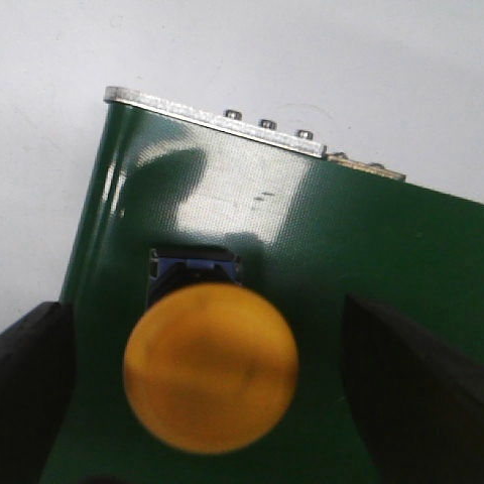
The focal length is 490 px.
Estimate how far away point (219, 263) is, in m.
0.162
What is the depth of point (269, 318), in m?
0.110
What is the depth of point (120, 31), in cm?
23.9
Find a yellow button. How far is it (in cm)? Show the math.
Pixel: (209, 366)
Edges: (123, 368), (297, 368)
Span in pixels = 297 - 123 = 174 px
True span ≈ 3.9 cm
Depth = focal length × true span / span in pixels = 490 × 3.9 / 174 = 11.0 cm
